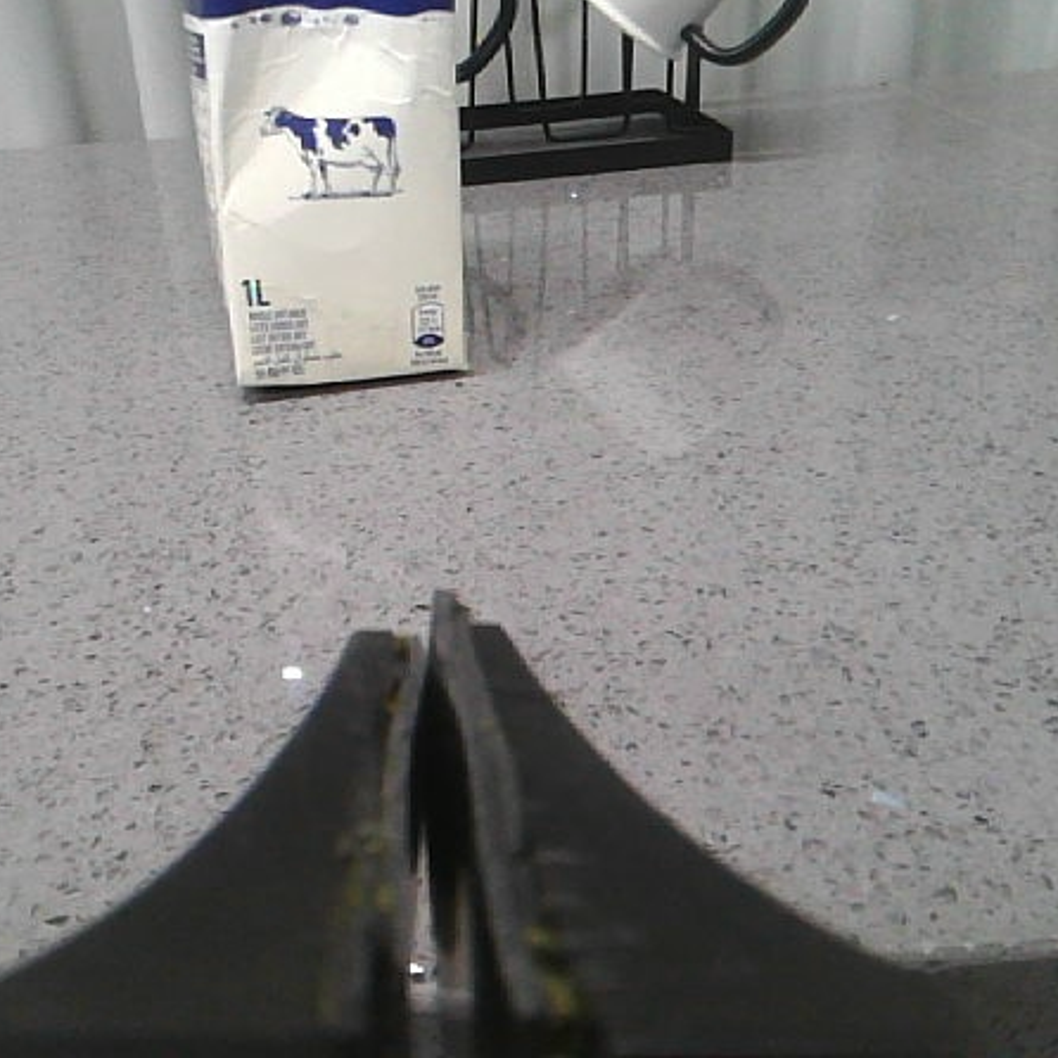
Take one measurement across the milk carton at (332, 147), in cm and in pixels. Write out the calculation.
Actual size: about 7.3 cm
Endpoints: (202, 154), (455, 141)
Apparent size = sqrt((455 - 202)^2 + (154 - 141)^2) = 253 px
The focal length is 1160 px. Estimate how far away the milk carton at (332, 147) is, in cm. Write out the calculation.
Depth = focal length * actual size / apparent size = 1160 * 7.3 / 253 = 33.5 cm
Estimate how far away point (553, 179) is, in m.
0.587
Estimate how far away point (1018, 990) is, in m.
0.172
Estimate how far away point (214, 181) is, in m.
0.336
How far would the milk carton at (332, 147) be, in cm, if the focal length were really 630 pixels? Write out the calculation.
Depth = focal length * actual size / apparent size = 630 * 7.3 / 253 = 18.2 cm
